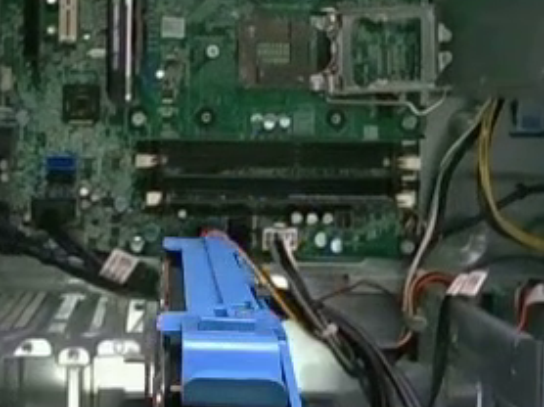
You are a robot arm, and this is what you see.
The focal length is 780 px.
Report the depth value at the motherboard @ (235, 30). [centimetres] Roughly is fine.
44 centimetres.
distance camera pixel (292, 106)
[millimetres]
451 millimetres.
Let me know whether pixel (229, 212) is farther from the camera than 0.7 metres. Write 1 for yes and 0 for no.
0
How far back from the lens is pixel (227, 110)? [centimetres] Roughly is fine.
45 centimetres.
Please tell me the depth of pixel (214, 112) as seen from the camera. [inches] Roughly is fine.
17 inches.
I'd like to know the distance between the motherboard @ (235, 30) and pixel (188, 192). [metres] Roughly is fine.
0.10 metres.
